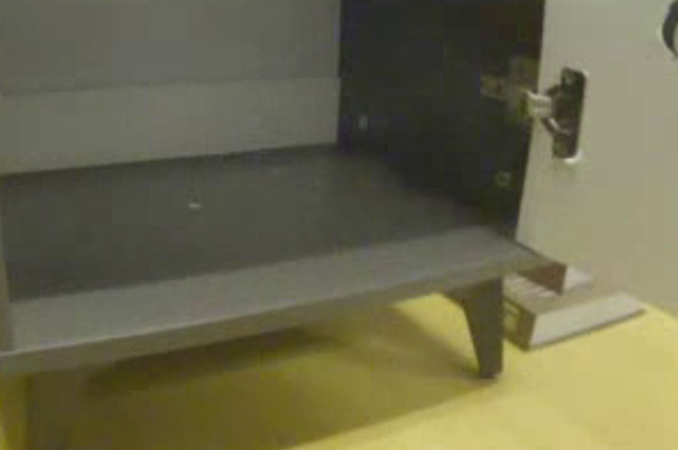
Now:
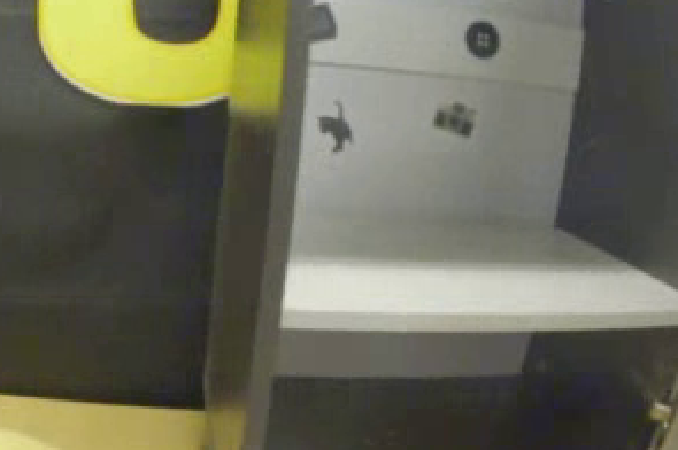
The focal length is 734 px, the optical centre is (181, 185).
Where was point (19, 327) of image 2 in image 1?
out of view
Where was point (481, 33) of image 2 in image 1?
out of view
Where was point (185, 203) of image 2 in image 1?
out of view
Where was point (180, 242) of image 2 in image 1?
out of view
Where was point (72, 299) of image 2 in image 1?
out of view
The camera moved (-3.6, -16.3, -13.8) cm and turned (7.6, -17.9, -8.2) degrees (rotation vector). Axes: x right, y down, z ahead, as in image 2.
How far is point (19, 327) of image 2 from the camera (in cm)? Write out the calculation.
Same point in image 1: out of view, so can't triangulate
Depth ~ 89.3 cm
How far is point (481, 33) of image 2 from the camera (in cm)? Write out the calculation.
Same point in image 1: out of view, so can't triangulate
Depth ~ 72.0 cm
